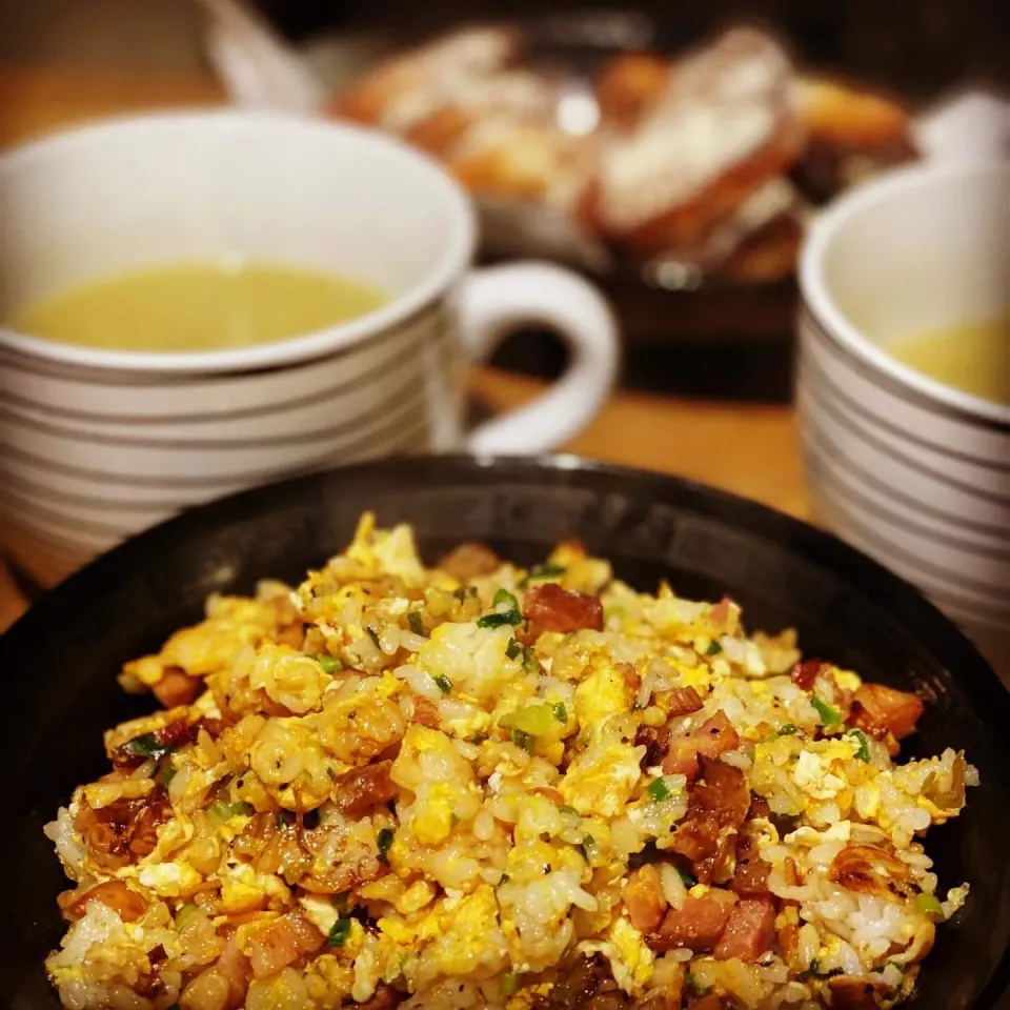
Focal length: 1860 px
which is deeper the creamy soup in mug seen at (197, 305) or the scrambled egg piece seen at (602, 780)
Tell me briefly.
The creamy soup in mug is the more distant one.
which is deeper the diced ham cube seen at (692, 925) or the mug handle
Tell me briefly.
The mug handle is the more distant one.
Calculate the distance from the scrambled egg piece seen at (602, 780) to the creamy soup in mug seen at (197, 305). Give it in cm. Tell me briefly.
Straight line: 19.3 cm.
